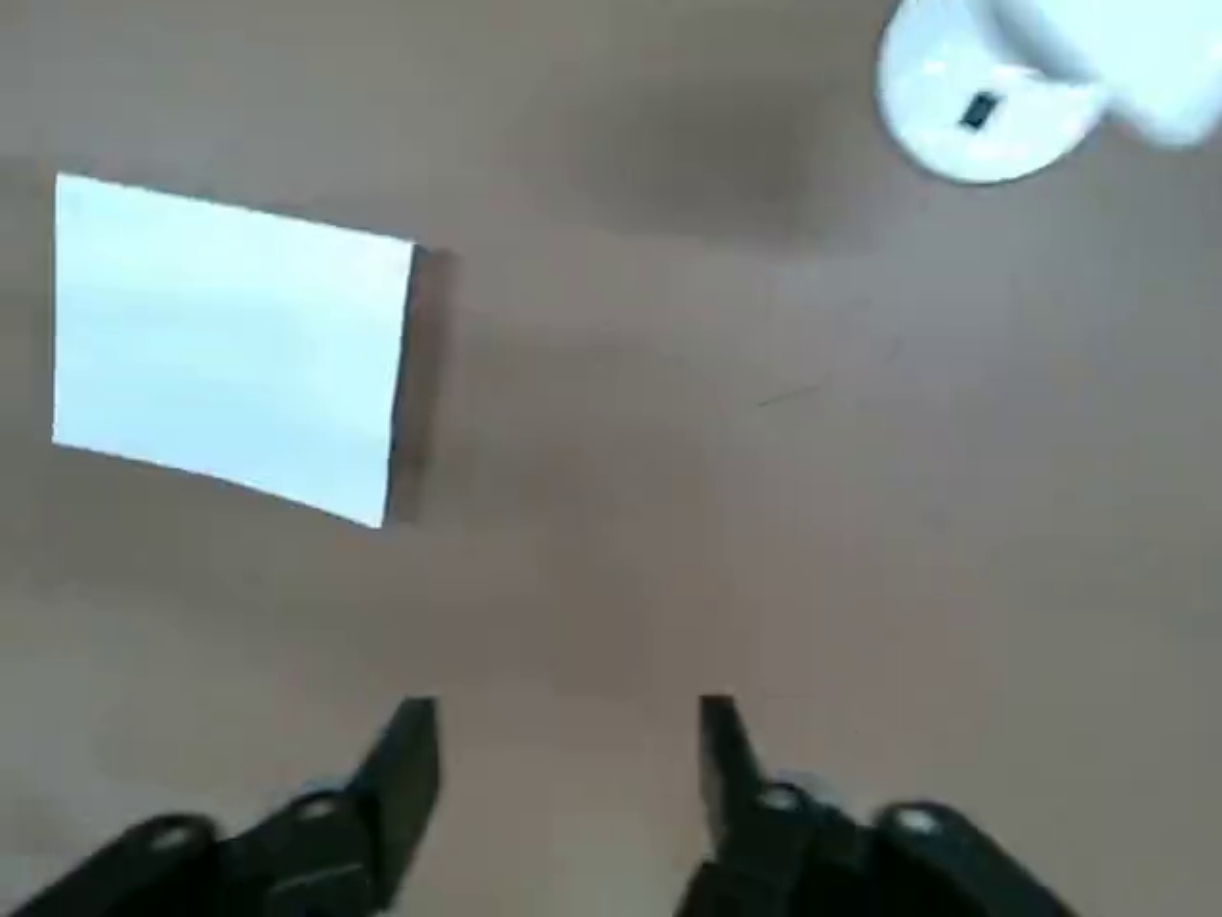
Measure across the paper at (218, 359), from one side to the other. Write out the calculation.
Actual span: about 21.1 cm
Opposite edges: (196, 473), (247, 211)
Span in pixels = sqrt((247 - 196)^2 + (473 - 211)^2) = 267 px
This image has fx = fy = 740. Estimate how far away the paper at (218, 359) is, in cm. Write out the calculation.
Distance = focal length * actual span / span in pixels = 740 * 21.1 / 267 = 58.5 cm
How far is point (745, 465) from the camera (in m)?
0.539
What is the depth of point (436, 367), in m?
0.554
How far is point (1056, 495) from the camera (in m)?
0.516
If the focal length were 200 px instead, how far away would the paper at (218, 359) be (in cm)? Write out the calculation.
Distance = focal length * actual span / span in pixels = 200 * 21.1 / 267 = 15.8 cm
